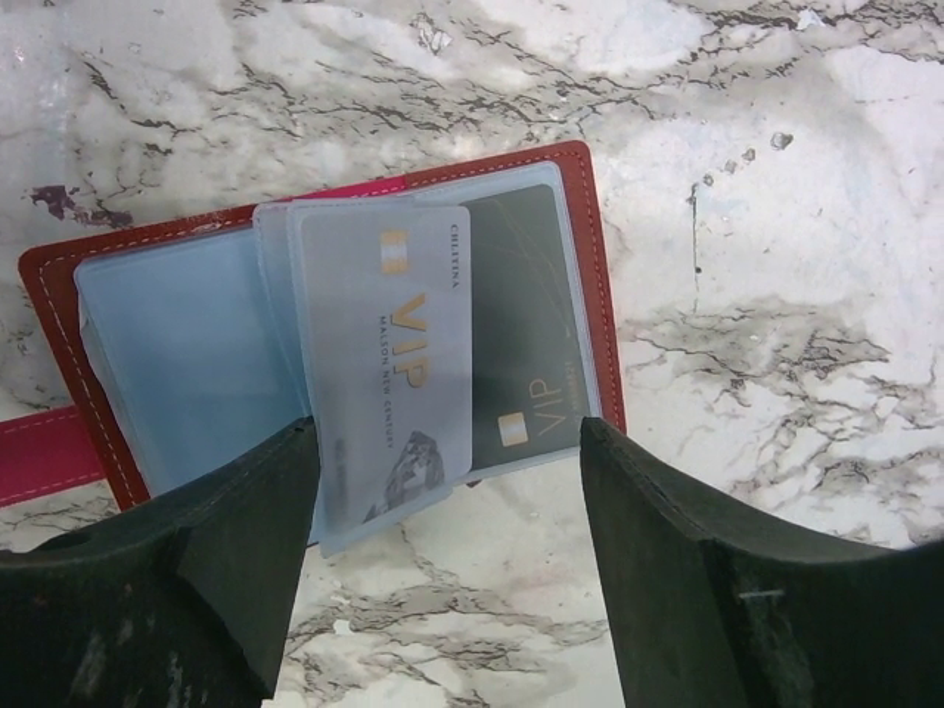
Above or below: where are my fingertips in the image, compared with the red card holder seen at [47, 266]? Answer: below
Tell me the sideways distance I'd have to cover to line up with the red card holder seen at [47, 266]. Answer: 10.7 cm to the left
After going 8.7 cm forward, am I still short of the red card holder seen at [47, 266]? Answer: nope
